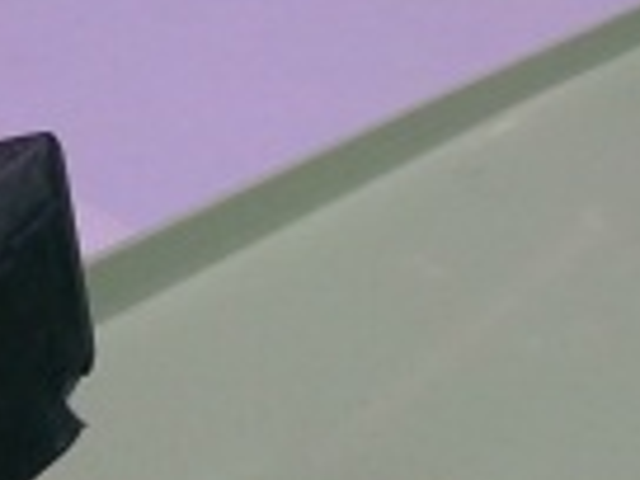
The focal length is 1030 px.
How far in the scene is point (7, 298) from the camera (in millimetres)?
81

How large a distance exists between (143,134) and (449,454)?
0.552 feet

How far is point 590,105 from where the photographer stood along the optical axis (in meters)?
0.329

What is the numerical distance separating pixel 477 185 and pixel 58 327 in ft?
0.693

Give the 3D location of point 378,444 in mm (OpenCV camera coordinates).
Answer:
(12, 40, 203)

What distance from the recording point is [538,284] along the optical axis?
245mm

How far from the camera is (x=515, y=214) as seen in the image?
273mm

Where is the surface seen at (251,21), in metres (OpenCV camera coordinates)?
(-0.025, -0.086, 0.408)

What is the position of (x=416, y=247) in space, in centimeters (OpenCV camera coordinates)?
(2.5, 0.2, 26.1)

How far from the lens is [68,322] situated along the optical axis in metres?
0.088

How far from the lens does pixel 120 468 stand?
201mm

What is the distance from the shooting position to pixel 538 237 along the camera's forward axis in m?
0.264

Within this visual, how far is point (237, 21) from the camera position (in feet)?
1.339

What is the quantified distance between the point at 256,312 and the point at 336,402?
0.118 ft

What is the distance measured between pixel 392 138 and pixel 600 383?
106 mm

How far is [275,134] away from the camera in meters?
0.325

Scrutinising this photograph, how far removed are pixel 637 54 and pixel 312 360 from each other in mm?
208
